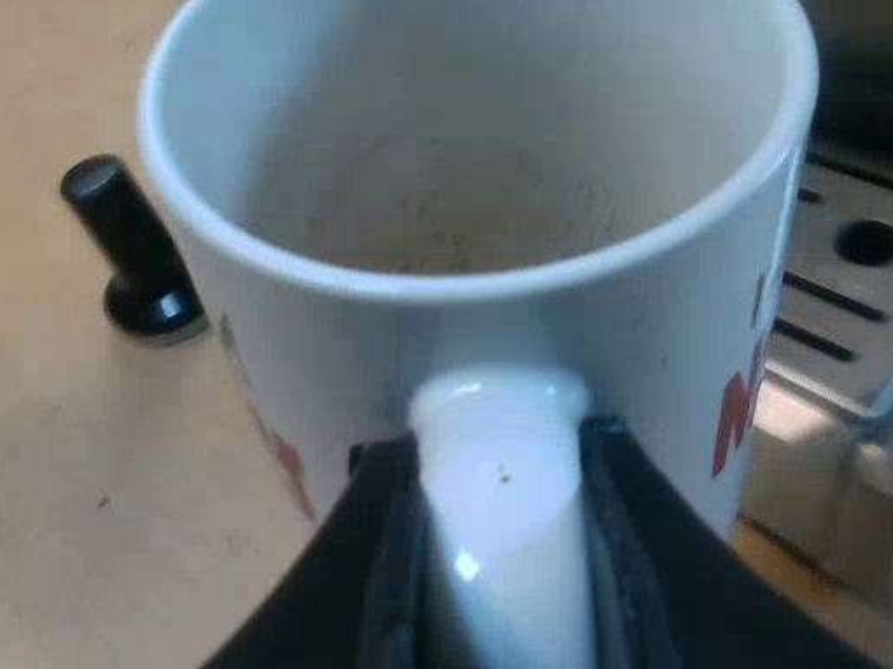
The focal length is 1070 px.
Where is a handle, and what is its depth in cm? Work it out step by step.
Location: (510, 599)
Opposite edges: (430, 519), (583, 515)
Span in the image = sqrt((583 - 430)^2 + (519 - 515)^2) = 153 px
Physical span: about 1.4 cm
Distance = focal length * physical span / span in the image = 1070 * 1.4 / 153 = 9.8 cm
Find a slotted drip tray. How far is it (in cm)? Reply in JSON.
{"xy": [890, 232], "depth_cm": 31.5}
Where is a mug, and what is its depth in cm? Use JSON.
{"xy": [470, 133], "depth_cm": 18.3}
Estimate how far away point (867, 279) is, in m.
0.303
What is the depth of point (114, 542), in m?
0.360
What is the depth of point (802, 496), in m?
0.288
